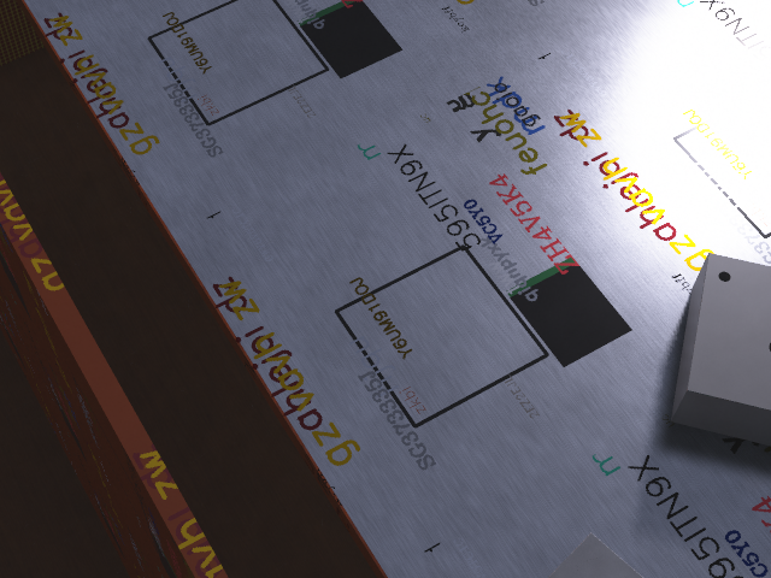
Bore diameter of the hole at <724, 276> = 1 centimetre
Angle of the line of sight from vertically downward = 31°
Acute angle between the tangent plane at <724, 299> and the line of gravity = 90°
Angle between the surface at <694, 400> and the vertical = 0°
